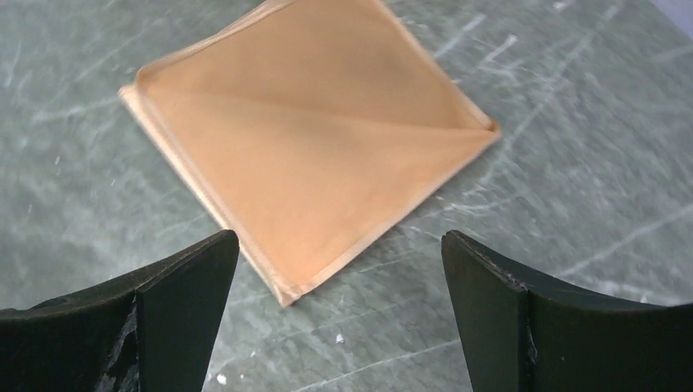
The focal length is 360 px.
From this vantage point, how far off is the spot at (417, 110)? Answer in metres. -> 0.338 m
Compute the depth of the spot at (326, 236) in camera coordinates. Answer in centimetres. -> 29.9 cm
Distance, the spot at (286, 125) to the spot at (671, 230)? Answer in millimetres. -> 368 mm
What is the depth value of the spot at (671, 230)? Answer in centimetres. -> 32.4 cm
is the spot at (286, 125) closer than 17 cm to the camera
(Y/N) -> N
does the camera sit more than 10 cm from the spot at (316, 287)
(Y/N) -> Y
